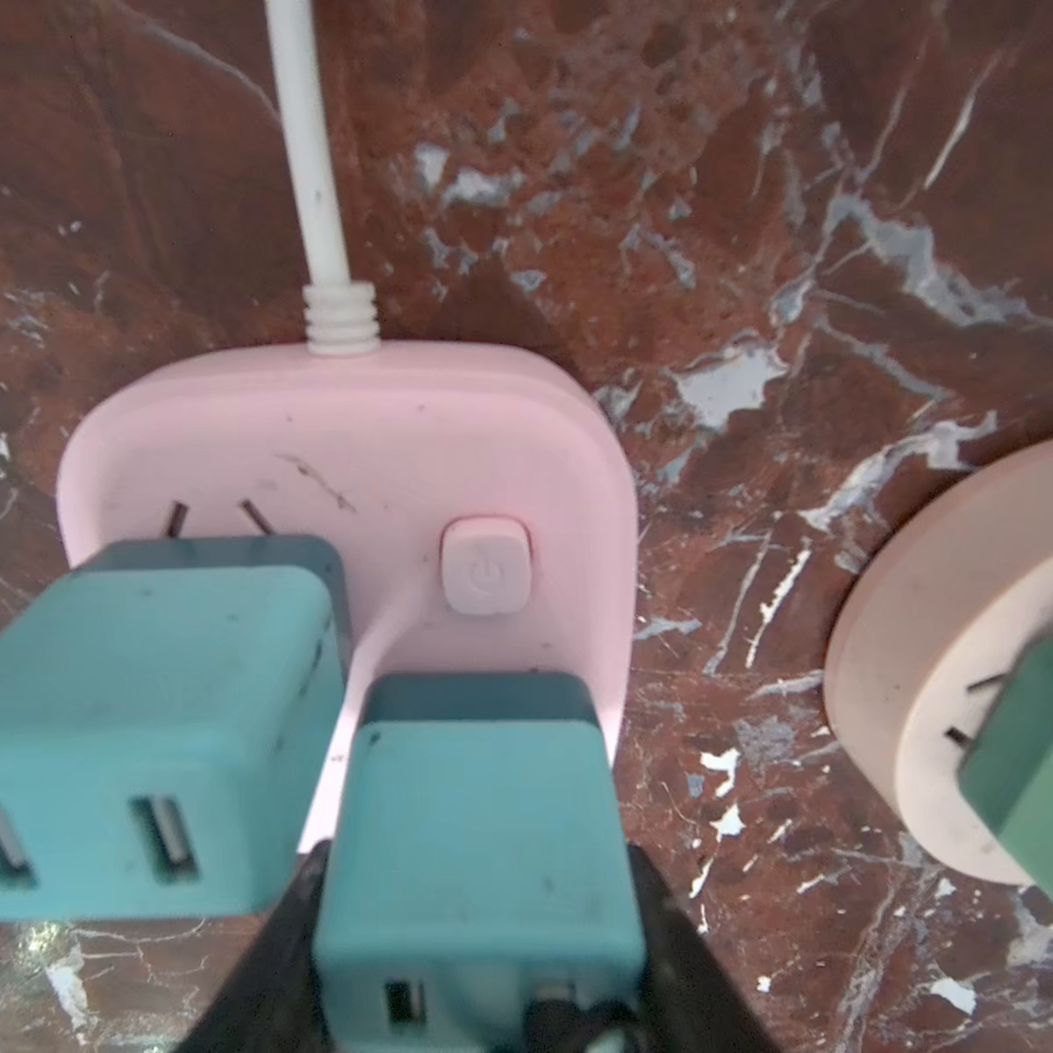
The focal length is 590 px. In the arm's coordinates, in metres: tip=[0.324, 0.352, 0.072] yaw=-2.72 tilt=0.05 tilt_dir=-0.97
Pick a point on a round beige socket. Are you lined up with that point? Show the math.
Round beige socket: pixel (1020, 557)
Going straight down, the gripper lands at: (465, 643)
Offset right in the image ≈ 0.106 m
Offset up in the image ≈ 0.034 m
Image right, in the arm's axes = (cos(yaw), sin(yaw)) = (cos(-2.72), sin(-2.72)) = (-0.912, -0.409)
Image up, in the arm's axes = (-sin(yaw), cos(yaw)) = (0.409, -0.912)
Move = offset right × image right + offset up × image up = 0.106 × (-0.912, -0.409) + 0.034 × (0.409, -0.912) = (-0.083, -0.074) m
New position = tip + move = (0.324, 0.352) + (-0.083, -0.074) = (0.241, 0.278) m
Length of the move = √((-0.083)² + (-0.074)²) = 0.111 m
Lined up (within 0.02 m)? 0.111 ≥ 0.02, so no
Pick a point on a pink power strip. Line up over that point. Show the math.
Pink power strip: pixel (435, 454)
Going straight down, the gripper lands at: (465, 643)
Offset right in the image ≈ -0.004 m
Offset up in the image ≈ 0.057 m
Image right, in the arm's axes = (cos(yaw), sin(yaw)) = (cos(-2.72), sin(-2.72)) = (-0.912, -0.409)
Image up, in the arm's axes = (-sin(yaw), cos(yaw)) = (0.409, -0.912)
Move = offset right × image right + offset up × image up = -0.004 × (-0.912, -0.409) + 0.057 × (0.409, -0.912) = (0.027, -0.050) m
New position = tip + move = (0.324, 0.352) + (0.027, -0.050) = (0.351, 0.302) m
Length of the move = √(0.027² + (-0.050)²) = 0.057 m
Already lined up (within 0.02 m)? 0.057 ≥ 0.02, so no
